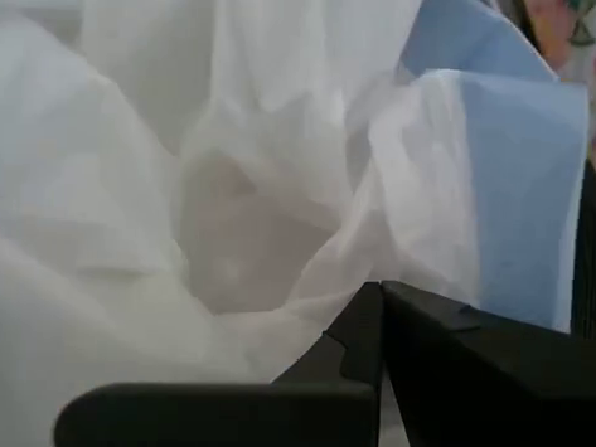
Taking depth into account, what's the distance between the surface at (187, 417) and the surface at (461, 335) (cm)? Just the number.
4.4

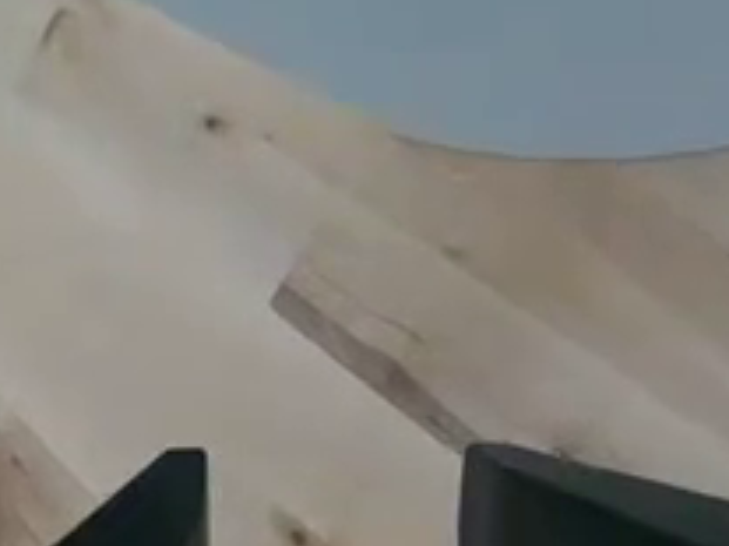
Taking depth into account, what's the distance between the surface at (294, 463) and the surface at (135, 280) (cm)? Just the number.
9.2

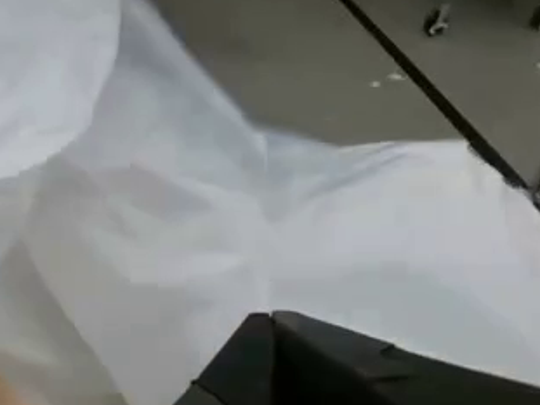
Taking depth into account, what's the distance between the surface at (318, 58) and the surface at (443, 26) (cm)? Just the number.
68.2

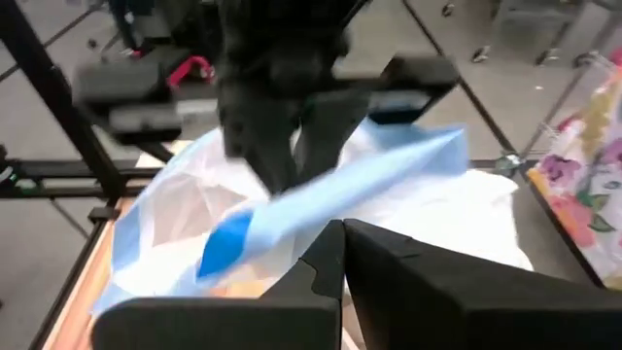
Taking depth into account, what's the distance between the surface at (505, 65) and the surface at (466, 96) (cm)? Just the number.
69.5

